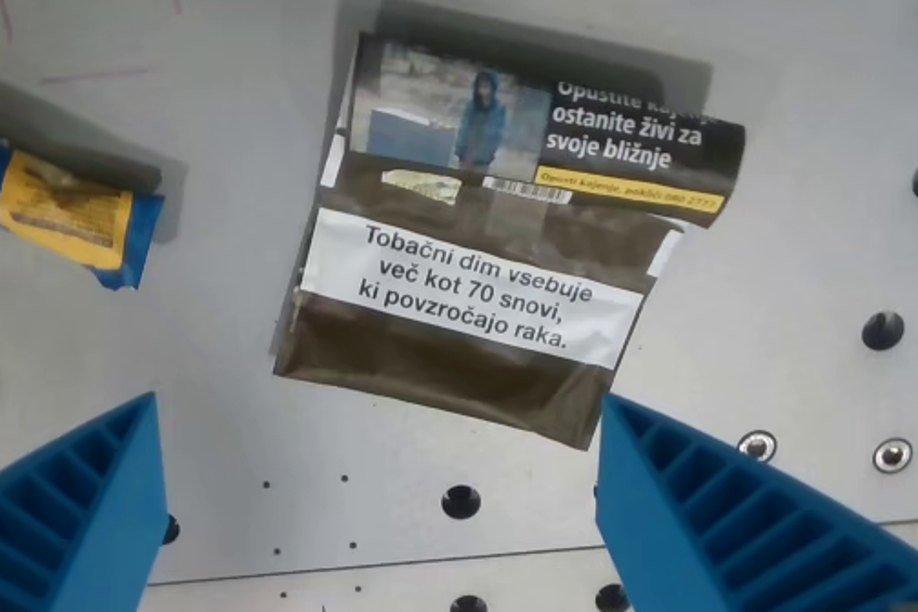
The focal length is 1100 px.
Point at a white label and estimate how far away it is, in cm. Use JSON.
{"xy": [370, 265], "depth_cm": 45.3}
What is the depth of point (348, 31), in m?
0.42
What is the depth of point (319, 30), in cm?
41.9
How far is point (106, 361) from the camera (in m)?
0.47
